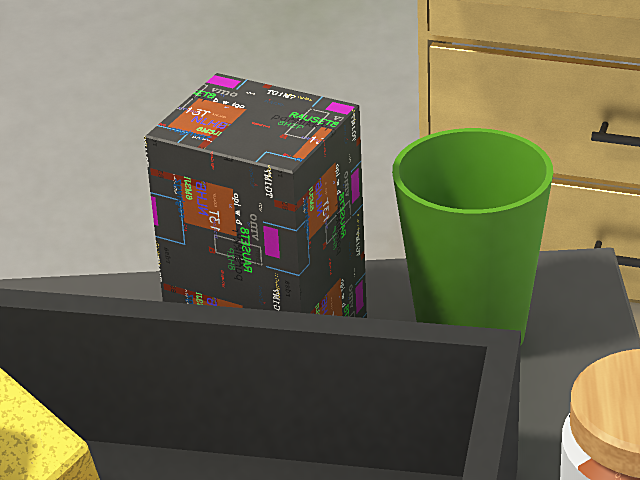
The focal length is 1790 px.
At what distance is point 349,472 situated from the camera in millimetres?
780

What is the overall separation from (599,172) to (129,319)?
1.448 metres

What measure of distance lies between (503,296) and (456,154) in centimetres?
7.4

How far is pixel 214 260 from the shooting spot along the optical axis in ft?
2.593

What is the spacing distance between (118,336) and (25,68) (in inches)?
83.16

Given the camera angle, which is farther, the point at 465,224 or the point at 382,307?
the point at 382,307

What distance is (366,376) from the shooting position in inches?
29.66

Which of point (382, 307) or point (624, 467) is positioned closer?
point (624, 467)

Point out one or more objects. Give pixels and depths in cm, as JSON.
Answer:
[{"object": "cup", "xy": [472, 245], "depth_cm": 79.4}]

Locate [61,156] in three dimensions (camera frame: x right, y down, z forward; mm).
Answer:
(-374, -121, 2597)

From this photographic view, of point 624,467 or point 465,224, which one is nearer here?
point 624,467

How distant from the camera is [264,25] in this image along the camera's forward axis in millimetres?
2908

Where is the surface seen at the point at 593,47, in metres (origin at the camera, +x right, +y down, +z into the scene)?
(0.313, -0.220, 2.053)

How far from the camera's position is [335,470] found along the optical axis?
0.782 m

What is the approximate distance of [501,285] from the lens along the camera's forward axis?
0.812m

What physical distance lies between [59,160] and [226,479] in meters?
1.852

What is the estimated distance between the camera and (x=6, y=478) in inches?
25.65

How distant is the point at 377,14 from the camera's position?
292.3cm
